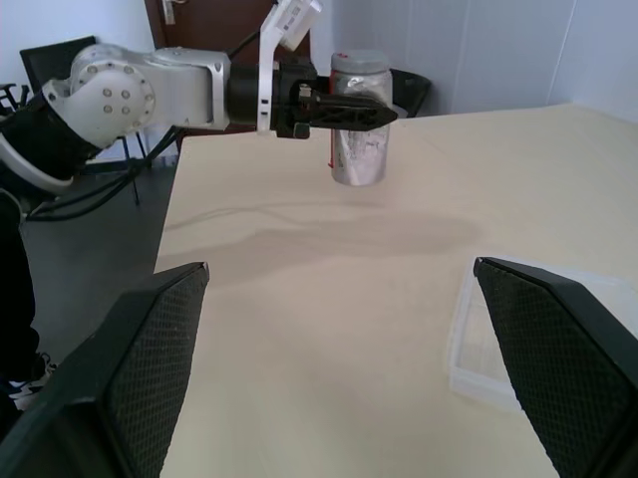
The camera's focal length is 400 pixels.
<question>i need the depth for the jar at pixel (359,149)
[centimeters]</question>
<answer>It's about 35.2 cm away.</answer>
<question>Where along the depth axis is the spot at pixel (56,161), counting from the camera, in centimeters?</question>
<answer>Approximately 29.4 cm.</answer>
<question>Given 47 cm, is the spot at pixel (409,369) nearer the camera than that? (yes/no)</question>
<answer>Yes.</answer>
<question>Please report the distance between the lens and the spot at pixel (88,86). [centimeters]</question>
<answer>I'd estimate 27.1 cm.</answer>
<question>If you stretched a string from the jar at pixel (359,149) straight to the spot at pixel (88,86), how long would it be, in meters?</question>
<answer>They're about 0.216 m apart.</answer>
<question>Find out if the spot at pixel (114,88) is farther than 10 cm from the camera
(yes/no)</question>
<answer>Yes.</answer>
